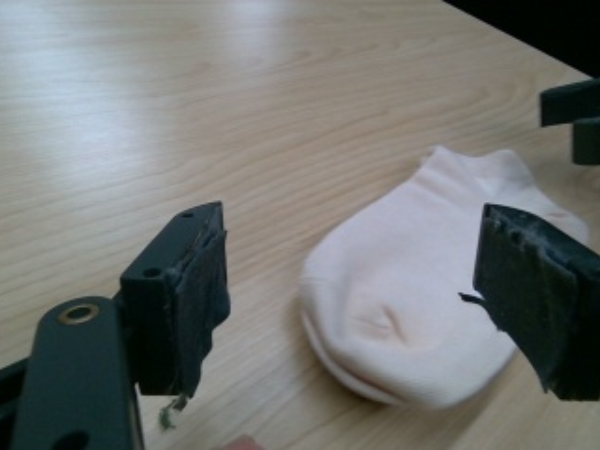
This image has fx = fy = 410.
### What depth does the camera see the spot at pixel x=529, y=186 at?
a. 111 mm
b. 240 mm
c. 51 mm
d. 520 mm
b.

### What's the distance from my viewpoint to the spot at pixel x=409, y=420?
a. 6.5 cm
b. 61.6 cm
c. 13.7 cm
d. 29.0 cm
c.

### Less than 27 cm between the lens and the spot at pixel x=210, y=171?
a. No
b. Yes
b.

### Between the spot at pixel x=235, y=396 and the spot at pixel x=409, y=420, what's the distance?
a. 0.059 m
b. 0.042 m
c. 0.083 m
a.

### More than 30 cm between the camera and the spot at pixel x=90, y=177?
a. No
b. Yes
a.

